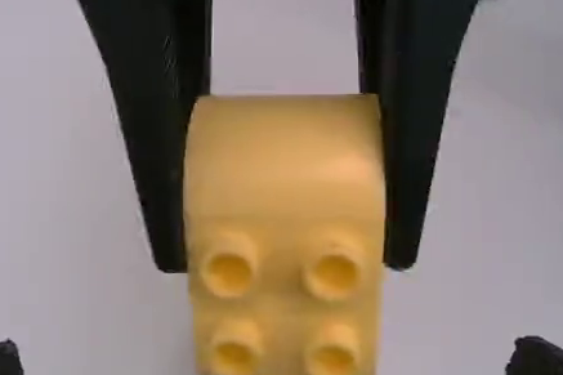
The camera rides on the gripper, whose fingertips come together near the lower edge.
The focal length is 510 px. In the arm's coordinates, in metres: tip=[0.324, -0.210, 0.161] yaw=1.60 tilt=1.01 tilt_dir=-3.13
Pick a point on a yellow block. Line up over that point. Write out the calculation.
Yellow block: at (284, 173)
Spot straight below the gripper: (268, 367)
Gap right in the picture ≈ 0.002 m
Gap up in the picture ≈ 0.021 m
Picture right, in the arm's axes = (cos(yaw), sin(yaw)) = (cos(1.60), sin(1.60)) = (-0.029, 1.000)
Picture up, in the arm's axes = (-sin(yaw), cos(yaw)) = (-1.000, -0.029)
Move = gap right × picture right + gap up × picture up = 0.002 × (-0.029, 1.000) + 0.021 × (-1.000, -0.029) = (-0.021, 0.001) m
Target = tip + move = (0.324, -0.210) + (-0.021, 0.001) = (0.303, -0.209) m
Distance to move = √((-0.021)² + 0.001²) = 0.021 m
Already lined up (within 0.02 m)? 0.021 ≥ 0.02, so no
